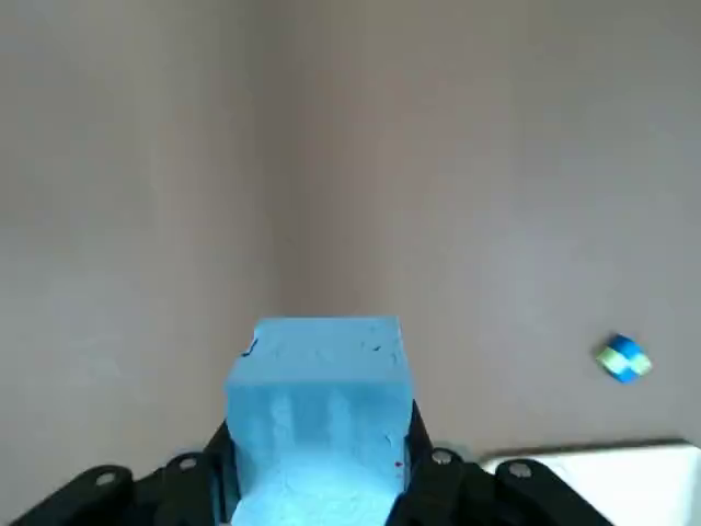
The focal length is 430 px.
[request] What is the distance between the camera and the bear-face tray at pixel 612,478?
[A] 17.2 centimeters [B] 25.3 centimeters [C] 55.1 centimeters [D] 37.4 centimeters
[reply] [C] 55.1 centimeters
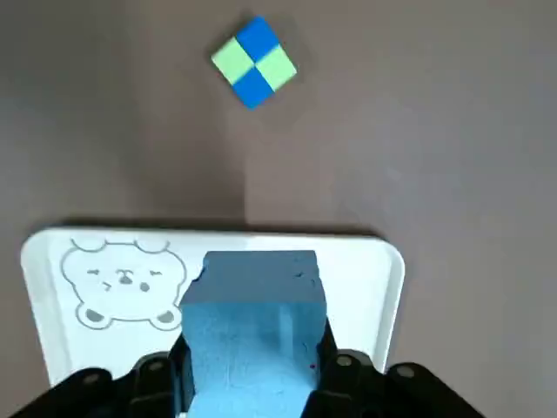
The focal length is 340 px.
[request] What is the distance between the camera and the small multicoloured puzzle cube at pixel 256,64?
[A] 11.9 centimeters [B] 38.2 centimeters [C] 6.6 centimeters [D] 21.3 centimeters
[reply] [D] 21.3 centimeters
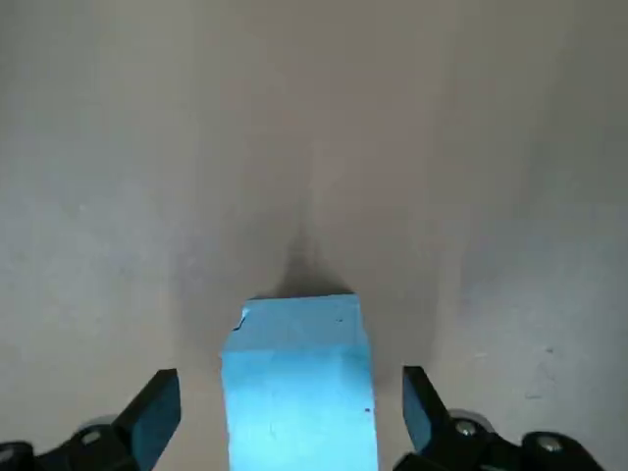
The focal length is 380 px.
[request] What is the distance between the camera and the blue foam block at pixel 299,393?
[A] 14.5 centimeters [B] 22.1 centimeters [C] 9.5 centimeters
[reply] [A] 14.5 centimeters
